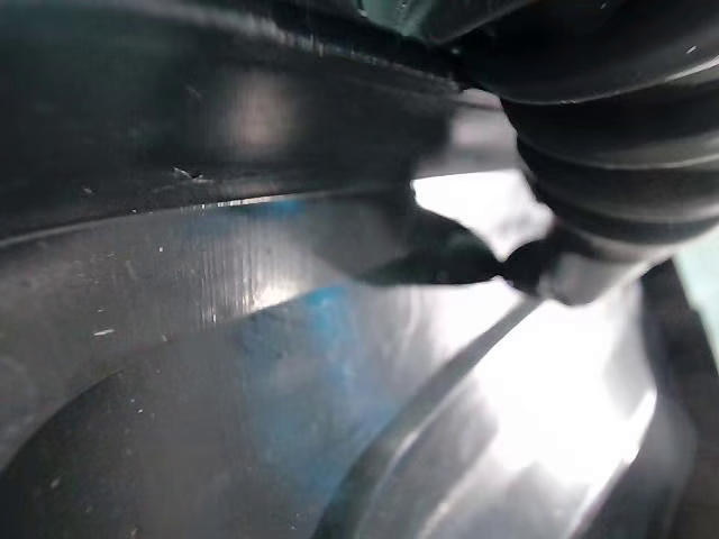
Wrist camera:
Estimate the distance between the camera and pixel (376, 477).

Around 9.5 cm

Tell me how far into the scene pixel (399, 511) sits, measured from the camera.

Around 10.0 cm

Under 4 cm from the camera, pixel (320, 148)? Answer yes or no.

No

what is distance between pixel (320, 148) and pixel (170, 202)

Around 3.3 cm

Depth to pixel (170, 202), please.

Around 7.0 cm

Estimate the distance between the camera and pixel (267, 244).

Around 8.1 cm

